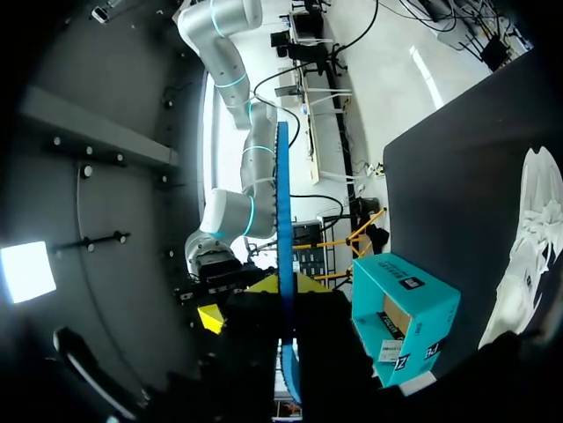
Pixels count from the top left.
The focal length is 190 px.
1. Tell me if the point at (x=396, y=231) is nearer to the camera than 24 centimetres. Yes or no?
no
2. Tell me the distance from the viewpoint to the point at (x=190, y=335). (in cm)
It's 275.4 centimetres away.
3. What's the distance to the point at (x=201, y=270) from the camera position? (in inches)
The camera is 8.9 inches from the point at (x=201, y=270).
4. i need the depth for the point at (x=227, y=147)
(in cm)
About 316.6 centimetres.
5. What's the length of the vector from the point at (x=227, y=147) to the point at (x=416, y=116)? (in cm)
My estimate is 299.1 centimetres.
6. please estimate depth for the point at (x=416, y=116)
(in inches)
I'd estimate 44.8 inches.
